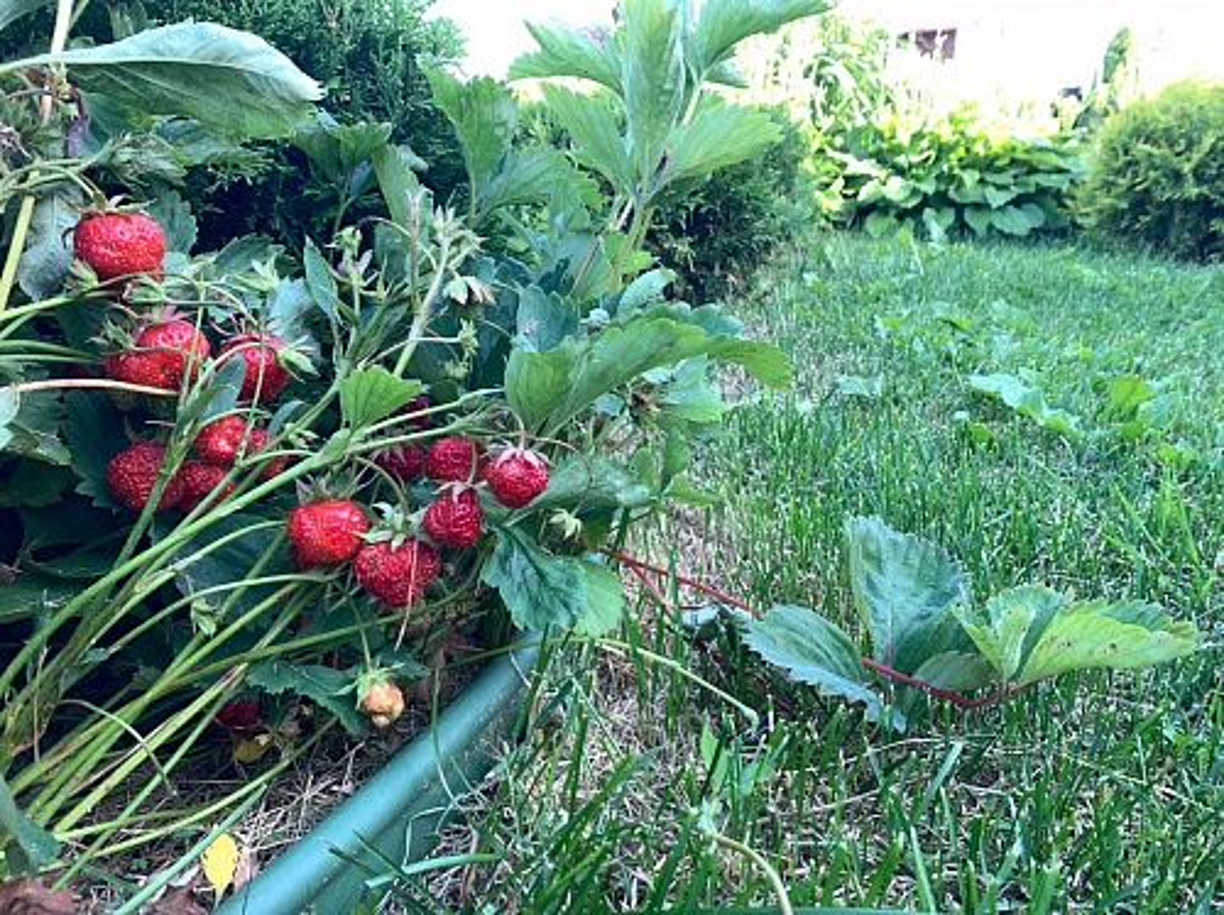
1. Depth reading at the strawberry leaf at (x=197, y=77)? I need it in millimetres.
402
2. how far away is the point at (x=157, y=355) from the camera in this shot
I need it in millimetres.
405
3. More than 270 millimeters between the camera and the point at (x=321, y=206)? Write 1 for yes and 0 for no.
1
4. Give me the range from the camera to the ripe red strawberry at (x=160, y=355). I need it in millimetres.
405
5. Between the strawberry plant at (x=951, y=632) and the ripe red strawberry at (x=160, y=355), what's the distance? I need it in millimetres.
283
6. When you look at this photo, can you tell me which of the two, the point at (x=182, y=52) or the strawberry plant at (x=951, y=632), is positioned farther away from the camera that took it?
strawberry plant at (x=951, y=632)
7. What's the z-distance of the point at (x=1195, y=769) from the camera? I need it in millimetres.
461
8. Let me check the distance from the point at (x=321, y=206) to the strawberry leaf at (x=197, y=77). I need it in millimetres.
228
